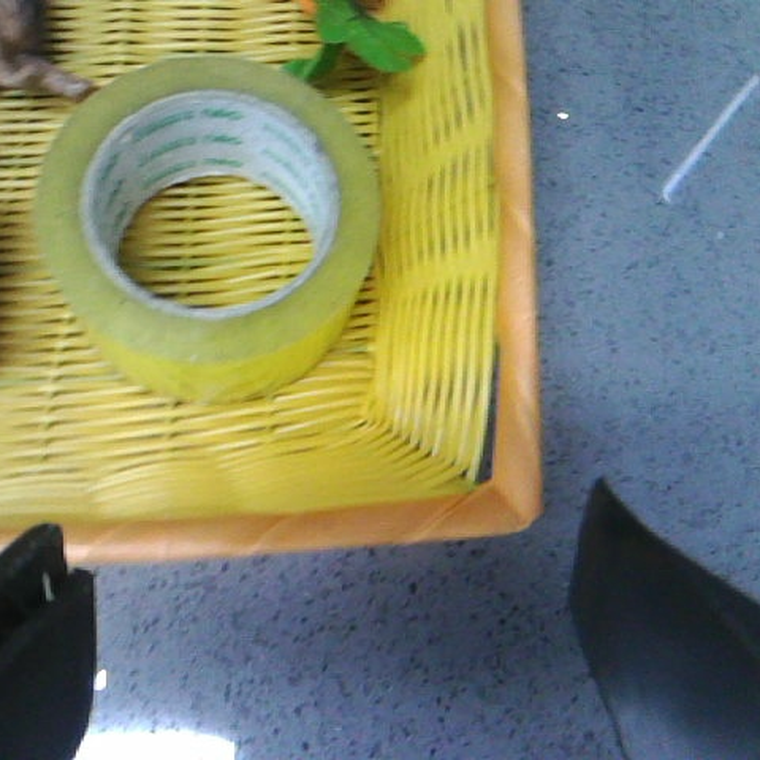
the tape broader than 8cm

Yes

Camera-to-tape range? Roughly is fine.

28cm

